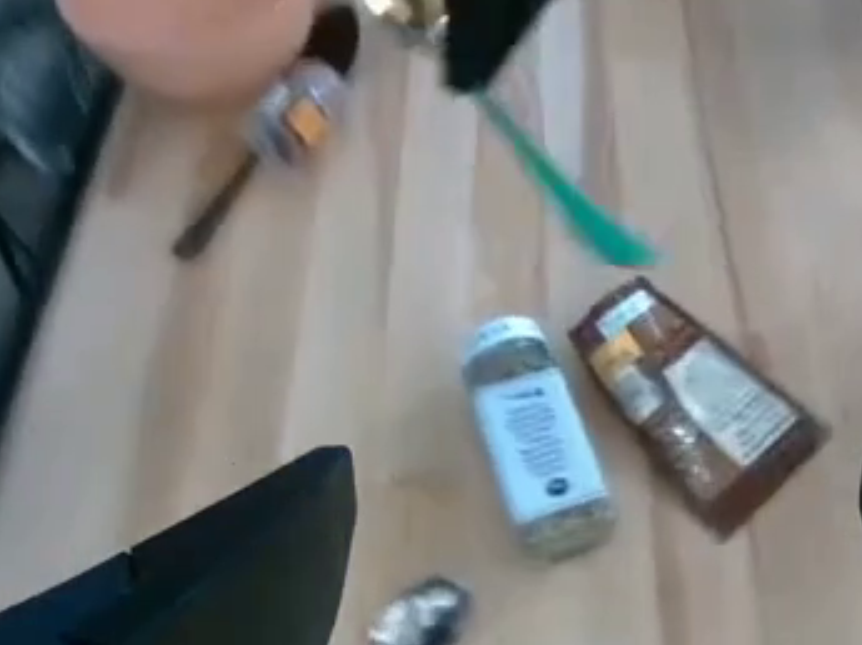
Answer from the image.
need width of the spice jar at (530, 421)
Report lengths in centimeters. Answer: The real width of the spice jar at (530, 421) is roughly 4.3 cm.
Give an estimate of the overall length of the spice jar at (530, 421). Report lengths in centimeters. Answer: Measured end to end, the spice jar at (530, 421) is approximately 11.0 cm.
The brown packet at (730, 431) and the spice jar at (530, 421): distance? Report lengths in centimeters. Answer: The estimated distance from the spice jar at (530, 421) to the brown packet at (730, 431) is 10.2 cm.
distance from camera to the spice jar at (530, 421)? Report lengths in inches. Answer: From the viewpoint of this photo, the spice jar at (530, 421) is 13.9 in away.
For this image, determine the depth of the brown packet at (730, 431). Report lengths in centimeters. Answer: The depth of the brown packet at (730, 431) is 39.0 cm.
